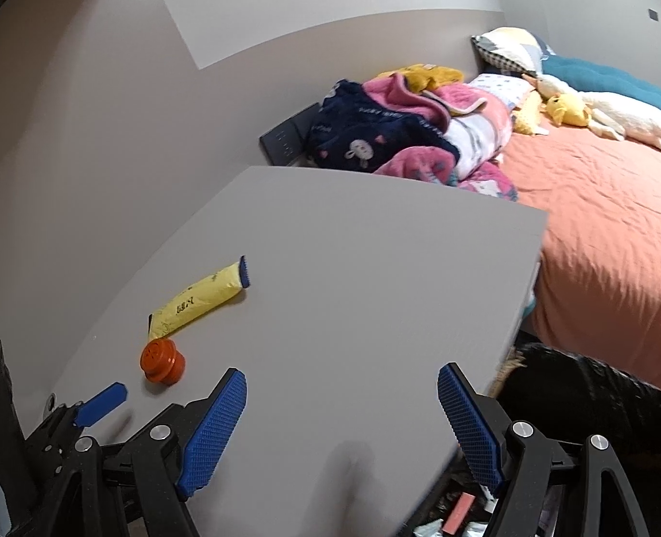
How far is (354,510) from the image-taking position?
0.423ft

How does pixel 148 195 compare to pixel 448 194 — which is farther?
pixel 148 195

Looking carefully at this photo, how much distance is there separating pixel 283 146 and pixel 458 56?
107.8 centimetres

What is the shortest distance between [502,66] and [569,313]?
1361 millimetres

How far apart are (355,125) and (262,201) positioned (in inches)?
9.35

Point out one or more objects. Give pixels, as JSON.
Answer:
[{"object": "black-lined trash bin", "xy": [598, 418]}, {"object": "orange sheet", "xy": [631, 239]}, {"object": "plush duck", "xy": [568, 110]}]

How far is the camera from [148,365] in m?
0.22

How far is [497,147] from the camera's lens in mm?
664

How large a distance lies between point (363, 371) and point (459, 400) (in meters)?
0.11

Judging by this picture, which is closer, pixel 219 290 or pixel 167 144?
pixel 219 290

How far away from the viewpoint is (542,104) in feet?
3.07

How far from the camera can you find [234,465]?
0.17 m

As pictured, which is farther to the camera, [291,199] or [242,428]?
[291,199]

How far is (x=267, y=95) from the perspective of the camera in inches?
19.76

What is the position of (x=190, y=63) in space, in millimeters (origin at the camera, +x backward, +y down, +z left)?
(-370, -350, 237)

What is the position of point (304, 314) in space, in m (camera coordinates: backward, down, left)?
(-0.242, 0.038, 0.022)

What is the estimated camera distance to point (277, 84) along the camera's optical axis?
0.51 metres

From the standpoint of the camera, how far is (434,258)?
9.27 inches
